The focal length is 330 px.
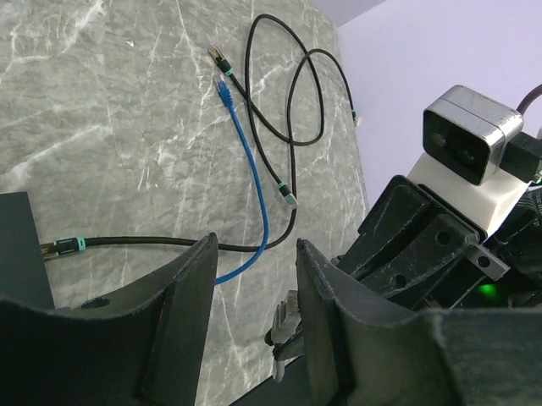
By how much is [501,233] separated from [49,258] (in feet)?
1.103

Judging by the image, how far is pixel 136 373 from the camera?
0.208ft

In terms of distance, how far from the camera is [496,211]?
17.8cm

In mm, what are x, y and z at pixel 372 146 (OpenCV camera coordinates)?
(258, -147, 833)

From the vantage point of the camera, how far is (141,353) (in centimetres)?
6.4

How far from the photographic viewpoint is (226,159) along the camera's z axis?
1.455ft

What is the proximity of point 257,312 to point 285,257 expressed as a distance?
0.334ft

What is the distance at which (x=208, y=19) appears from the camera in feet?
1.525

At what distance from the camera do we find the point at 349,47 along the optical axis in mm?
869

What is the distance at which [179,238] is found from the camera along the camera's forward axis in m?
0.361

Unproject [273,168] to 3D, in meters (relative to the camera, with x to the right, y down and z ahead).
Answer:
(0.007, -0.058, 0.525)

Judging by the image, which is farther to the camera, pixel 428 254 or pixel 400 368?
pixel 428 254

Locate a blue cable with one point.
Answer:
[257, 186]

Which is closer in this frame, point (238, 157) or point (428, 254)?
point (428, 254)

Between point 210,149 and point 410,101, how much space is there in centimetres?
56.6

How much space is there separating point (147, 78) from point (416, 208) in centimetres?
31.6

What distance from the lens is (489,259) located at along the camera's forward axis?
0.174 metres
